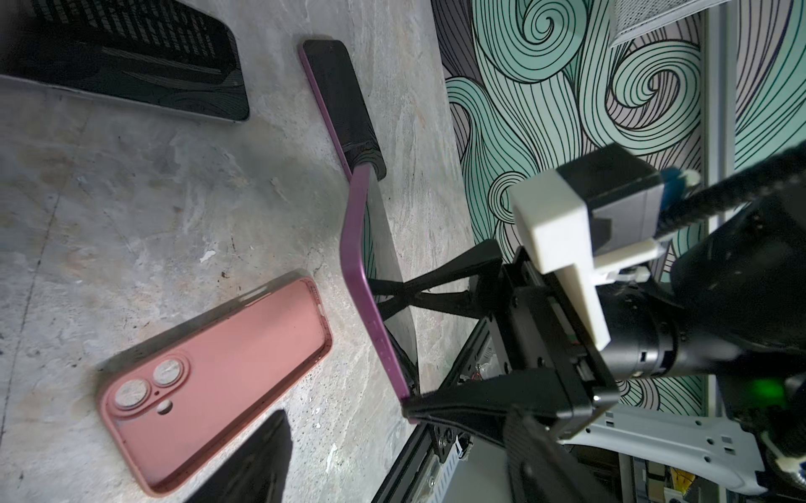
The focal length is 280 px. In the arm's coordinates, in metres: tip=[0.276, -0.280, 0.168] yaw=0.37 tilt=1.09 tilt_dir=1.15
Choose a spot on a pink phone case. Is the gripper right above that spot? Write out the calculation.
Pink phone case: pixel (222, 374)
Going straight down, the gripper lands at: (199, 374)
Error right in the image: about 0.015 m
Error up in the image: about -0.002 m
Image right, in the arm's axes = (cos(yaw), sin(yaw)) = (cos(0.37), sin(0.37)) = (0.932, 0.362)
Image up, in the arm's axes = (-sin(yaw), cos(yaw)) = (-0.362, 0.932)
Move = error right * image right + error up * image up = 0.015 * (0.932, 0.362) + (-0.002) * (-0.362, 0.932) = (0.015, 0.004) m
Goal = tip + move = (0.276, -0.280) + (0.015, 0.004) = (0.291, -0.276) m
Length of the move = sqrt(0.015^2 + 0.004^2) = 0.016 m
Lined up (within 0.02 m)? 0.016 < 0.02, so yes
